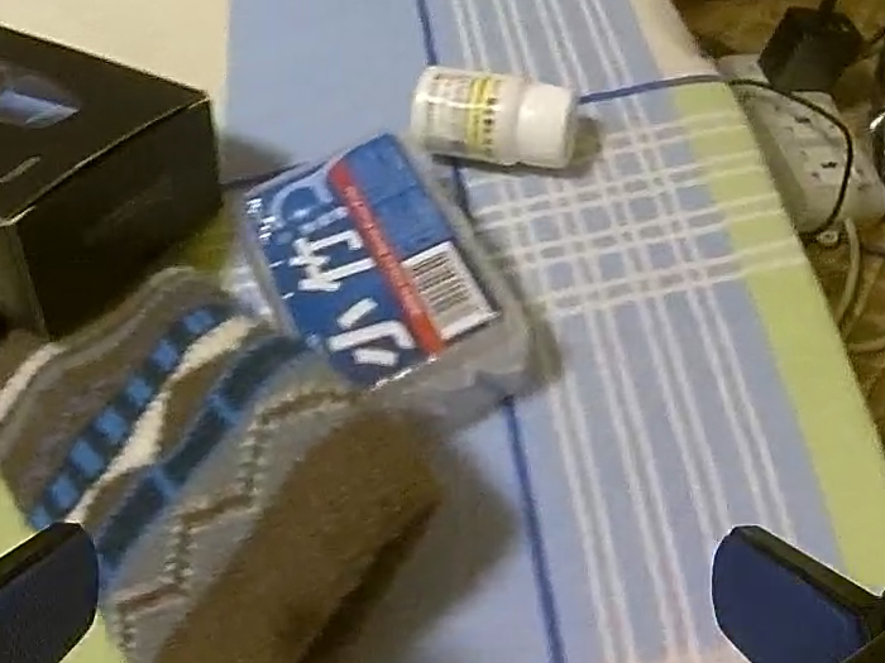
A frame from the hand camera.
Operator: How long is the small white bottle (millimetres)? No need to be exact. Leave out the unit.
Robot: 50
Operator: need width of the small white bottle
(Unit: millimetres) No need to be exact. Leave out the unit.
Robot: 27
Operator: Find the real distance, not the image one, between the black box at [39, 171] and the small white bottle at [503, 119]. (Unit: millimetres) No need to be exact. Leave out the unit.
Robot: 137
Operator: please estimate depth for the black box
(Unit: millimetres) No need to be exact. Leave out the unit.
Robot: 252
